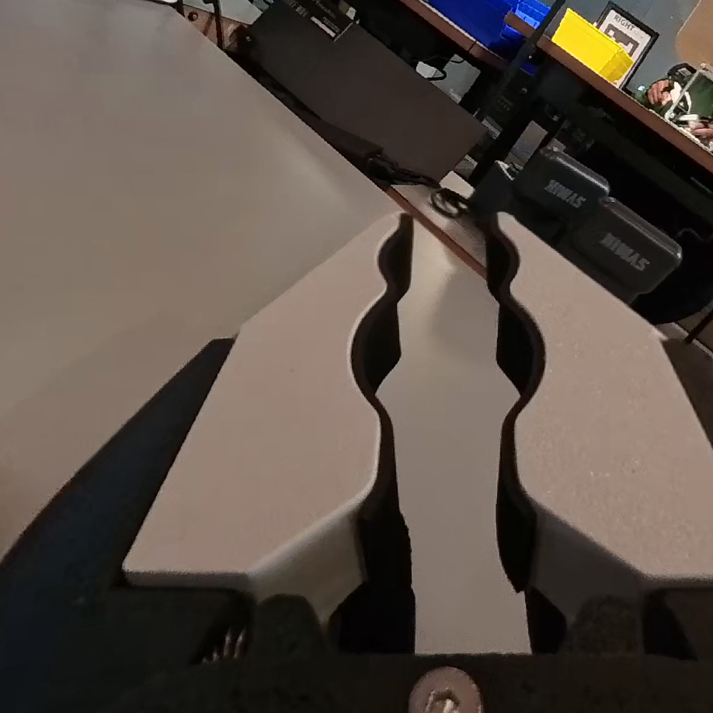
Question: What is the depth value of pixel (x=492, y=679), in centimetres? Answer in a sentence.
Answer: Pixel (x=492, y=679) has a depth from the camera of 5.5 cm.

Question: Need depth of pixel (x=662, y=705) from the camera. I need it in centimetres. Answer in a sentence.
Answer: Measured from the camera, pixel (x=662, y=705) is 5.1 cm away.

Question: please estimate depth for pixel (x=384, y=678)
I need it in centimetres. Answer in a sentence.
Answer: The distance between the lens and pixel (x=384, y=678) is 5.6 cm.

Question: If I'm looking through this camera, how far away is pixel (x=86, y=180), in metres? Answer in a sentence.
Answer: Pixel (x=86, y=180) lies at roughly 0.271 m from the camera.

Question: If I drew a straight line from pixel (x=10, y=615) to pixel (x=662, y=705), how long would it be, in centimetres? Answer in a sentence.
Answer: Between pixel (x=10, y=615) and pixel (x=662, y=705), the distance is 6.0 cm.

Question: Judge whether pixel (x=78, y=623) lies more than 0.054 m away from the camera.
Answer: yes

